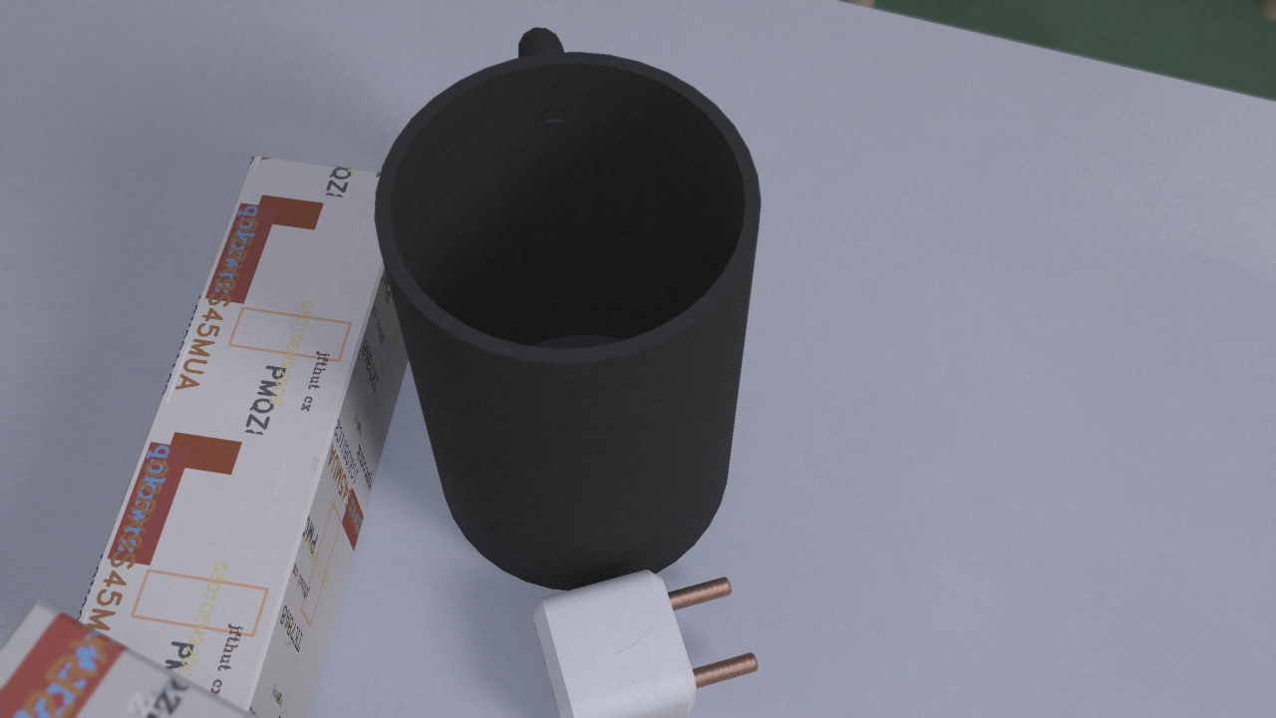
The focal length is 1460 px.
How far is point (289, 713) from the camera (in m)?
0.32
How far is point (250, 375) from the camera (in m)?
0.33
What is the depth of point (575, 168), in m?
0.32
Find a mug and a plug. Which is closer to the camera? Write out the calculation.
Mug: pixel (565, 259), depth ≈ 35.1 cm
Plug: pixel (626, 648), depth ≈ 31.9 cm
Compare the depths: 31.9 < 35.1
Closer to the camera: plug
